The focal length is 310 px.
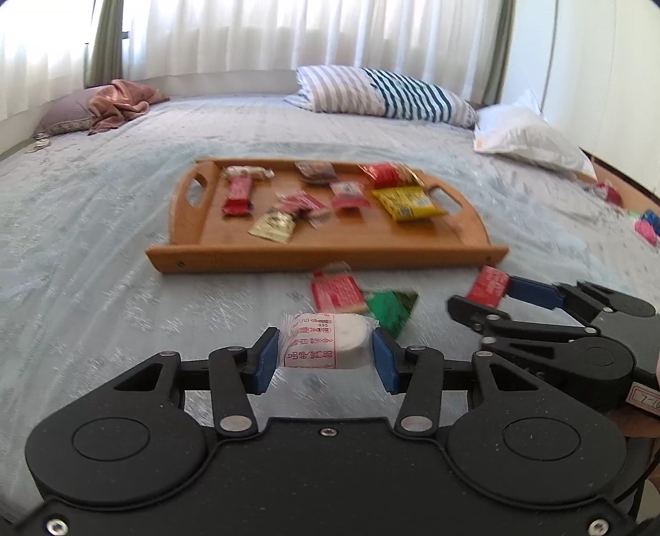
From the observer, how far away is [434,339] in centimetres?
22.8

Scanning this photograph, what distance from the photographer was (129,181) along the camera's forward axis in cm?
37.2

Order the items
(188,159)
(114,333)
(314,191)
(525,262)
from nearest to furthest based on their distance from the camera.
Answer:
1. (114,333)
2. (525,262)
3. (314,191)
4. (188,159)

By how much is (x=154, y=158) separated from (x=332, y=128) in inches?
22.60

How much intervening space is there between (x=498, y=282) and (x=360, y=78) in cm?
128.7

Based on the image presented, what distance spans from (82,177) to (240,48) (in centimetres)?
134.7

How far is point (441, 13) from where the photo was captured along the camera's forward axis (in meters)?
1.306

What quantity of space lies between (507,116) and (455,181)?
865mm

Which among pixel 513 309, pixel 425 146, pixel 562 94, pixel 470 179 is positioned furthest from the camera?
pixel 562 94

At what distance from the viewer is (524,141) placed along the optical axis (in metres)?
0.883

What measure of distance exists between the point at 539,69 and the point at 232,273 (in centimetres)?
181.6

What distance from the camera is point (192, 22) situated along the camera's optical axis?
3.779ft

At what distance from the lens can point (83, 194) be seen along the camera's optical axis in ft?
1.126

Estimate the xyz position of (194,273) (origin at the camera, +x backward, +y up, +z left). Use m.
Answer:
(-0.258, -0.012, 0.120)

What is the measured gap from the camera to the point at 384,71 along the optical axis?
4.487ft

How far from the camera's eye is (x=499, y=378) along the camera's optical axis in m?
0.083

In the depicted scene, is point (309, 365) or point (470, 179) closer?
point (309, 365)

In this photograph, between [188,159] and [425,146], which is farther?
[425,146]

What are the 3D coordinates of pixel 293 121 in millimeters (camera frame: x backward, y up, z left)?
(-886, 429, 109)

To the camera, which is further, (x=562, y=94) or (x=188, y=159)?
(x=562, y=94)

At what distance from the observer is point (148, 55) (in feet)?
3.906

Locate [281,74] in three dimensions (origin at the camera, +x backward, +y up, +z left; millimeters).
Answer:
(-1450, 1015, 258)

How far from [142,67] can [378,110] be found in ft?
4.289
